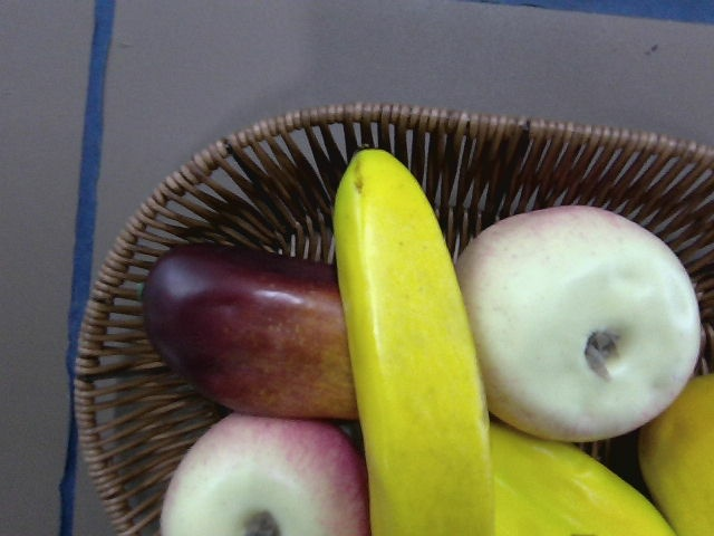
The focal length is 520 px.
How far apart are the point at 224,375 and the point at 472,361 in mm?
89

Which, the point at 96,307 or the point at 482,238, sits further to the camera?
the point at 96,307

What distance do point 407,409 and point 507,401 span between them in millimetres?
39

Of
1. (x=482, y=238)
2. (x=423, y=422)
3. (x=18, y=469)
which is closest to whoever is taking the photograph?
(x=423, y=422)

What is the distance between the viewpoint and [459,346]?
148 millimetres

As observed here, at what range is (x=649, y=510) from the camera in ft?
0.565

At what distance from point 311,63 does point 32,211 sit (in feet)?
0.500

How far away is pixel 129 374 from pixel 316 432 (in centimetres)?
8.9

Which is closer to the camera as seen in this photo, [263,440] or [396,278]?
[396,278]

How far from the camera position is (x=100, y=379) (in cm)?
21.3

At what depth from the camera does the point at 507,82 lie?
0.222 meters

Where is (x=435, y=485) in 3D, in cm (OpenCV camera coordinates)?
(2.1, 6.0, 14.2)

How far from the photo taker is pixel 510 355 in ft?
0.517

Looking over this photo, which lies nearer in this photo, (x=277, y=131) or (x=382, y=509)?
(x=382, y=509)

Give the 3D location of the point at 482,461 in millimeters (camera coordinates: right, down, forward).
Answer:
(34, 54, 143)

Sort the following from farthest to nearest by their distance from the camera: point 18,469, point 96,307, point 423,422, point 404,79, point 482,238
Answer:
point 18,469
point 404,79
point 96,307
point 482,238
point 423,422

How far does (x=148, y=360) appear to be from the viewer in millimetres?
226

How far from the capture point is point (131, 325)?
216mm

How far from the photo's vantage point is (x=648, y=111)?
8.56 inches

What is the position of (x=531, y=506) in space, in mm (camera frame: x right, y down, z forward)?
(56, 78, 167)

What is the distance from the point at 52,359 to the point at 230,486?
0.139 m

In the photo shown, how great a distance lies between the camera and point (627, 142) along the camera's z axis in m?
0.176

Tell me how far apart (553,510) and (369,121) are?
0.145 metres
